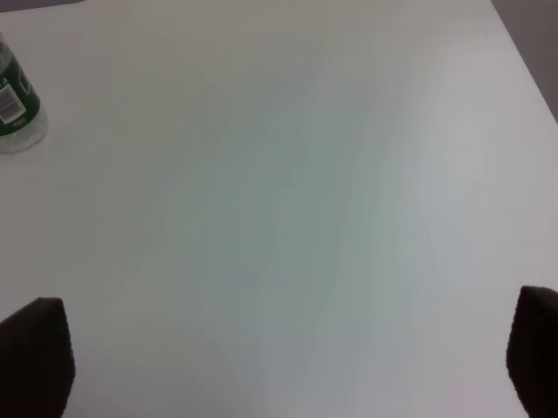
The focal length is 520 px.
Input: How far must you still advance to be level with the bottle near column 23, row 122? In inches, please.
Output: About 14.2 inches.
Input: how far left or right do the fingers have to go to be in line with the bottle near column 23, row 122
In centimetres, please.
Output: Left 22.5 centimetres.
